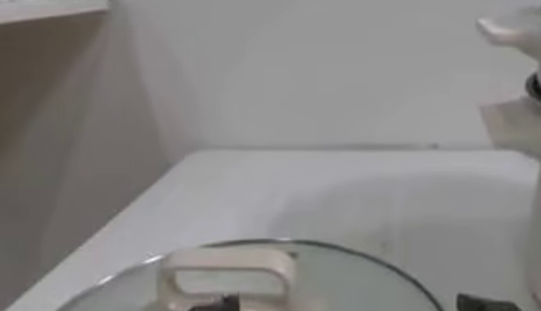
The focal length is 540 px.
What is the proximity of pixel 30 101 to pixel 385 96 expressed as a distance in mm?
504

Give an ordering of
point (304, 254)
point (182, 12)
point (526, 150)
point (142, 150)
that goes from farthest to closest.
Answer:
point (142, 150) > point (182, 12) > point (304, 254) > point (526, 150)

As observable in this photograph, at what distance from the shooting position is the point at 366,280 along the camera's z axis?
409 millimetres

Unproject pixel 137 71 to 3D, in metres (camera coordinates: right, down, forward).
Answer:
(-0.179, -0.114, 0.764)

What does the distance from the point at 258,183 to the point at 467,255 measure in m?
0.273

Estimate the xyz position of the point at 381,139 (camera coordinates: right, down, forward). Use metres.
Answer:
(0.153, -0.022, 0.730)

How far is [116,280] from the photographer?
1.472ft

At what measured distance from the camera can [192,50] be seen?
0.738 meters

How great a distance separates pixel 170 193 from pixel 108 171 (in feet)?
0.764

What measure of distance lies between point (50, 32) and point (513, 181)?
0.630 metres

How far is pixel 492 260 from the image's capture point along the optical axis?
0.427 m

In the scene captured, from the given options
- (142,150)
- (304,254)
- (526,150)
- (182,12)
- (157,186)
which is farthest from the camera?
(142,150)

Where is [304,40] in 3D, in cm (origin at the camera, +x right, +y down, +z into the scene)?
(4.5, -14.7, 70.0)

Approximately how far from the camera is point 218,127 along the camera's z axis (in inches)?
30.12

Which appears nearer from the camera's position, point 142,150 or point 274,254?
point 274,254

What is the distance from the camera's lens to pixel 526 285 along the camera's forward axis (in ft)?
1.268

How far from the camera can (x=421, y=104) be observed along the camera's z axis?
2.268 ft

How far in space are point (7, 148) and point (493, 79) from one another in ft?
2.298

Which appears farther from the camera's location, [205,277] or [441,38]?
[441,38]

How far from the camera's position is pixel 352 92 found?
708 millimetres

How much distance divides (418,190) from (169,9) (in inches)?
15.69

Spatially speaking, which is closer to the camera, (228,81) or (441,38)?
(441,38)

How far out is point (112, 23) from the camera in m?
0.750
